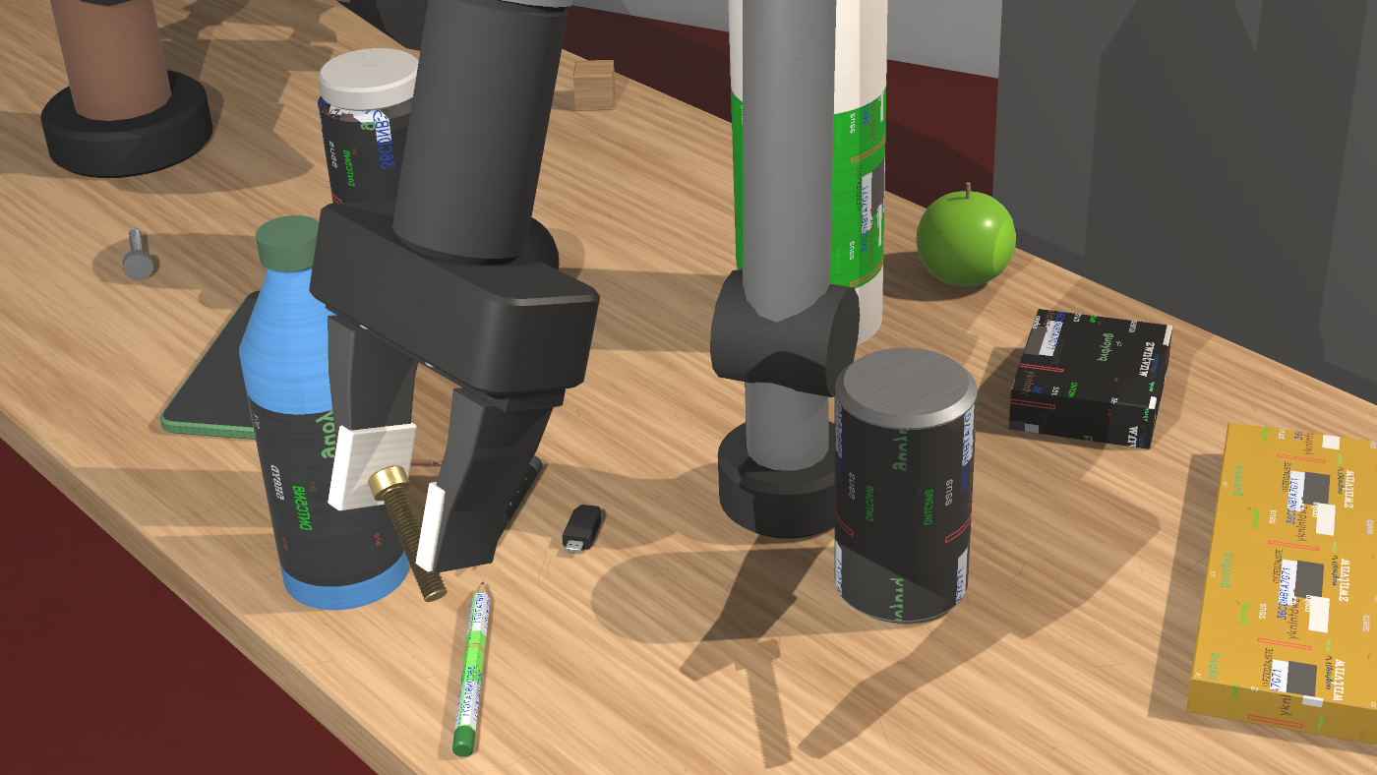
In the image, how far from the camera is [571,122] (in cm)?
144.2

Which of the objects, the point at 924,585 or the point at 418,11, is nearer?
the point at 924,585

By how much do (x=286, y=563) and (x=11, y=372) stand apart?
1.003ft

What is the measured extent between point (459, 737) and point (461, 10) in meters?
0.424

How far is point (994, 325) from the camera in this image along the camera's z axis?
1.185 metres

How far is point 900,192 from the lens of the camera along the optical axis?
3.244m

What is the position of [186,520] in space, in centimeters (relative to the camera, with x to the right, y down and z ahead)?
(-26.8, 7.1, 105.2)

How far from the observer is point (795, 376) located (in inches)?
38.06

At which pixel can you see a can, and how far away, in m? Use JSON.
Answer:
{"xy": [903, 483], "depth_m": 0.908}

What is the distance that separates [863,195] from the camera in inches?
44.03

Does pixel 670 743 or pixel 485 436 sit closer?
pixel 485 436

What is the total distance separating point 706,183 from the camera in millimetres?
1353

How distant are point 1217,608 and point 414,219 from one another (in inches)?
19.65

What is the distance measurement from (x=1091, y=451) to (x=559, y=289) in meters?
0.558

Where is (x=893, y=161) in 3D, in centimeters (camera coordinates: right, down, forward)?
(34.7, -38.2, 333.7)

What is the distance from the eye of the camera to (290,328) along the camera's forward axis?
90.6 cm

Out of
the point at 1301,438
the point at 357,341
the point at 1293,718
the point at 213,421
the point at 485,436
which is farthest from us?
the point at 213,421

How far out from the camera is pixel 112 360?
119.1 cm

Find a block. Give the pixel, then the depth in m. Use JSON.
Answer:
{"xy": [594, 85], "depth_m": 1.445}
